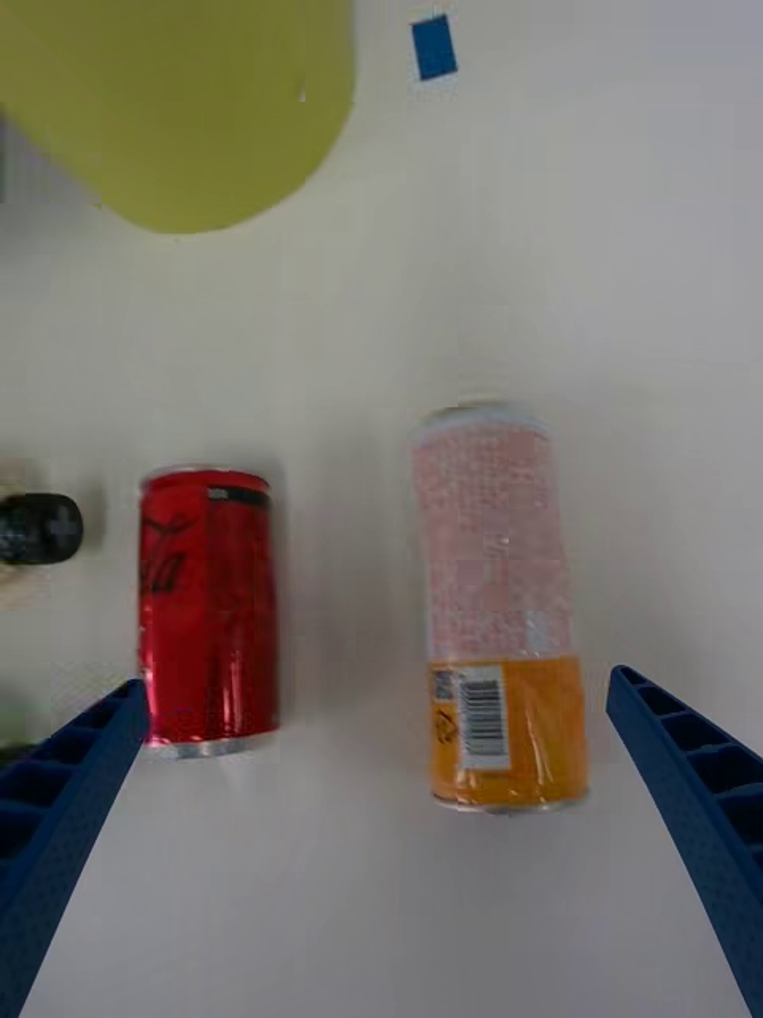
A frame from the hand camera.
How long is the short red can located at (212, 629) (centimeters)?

9.8

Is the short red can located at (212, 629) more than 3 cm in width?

yes

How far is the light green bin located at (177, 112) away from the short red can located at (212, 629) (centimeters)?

20.6

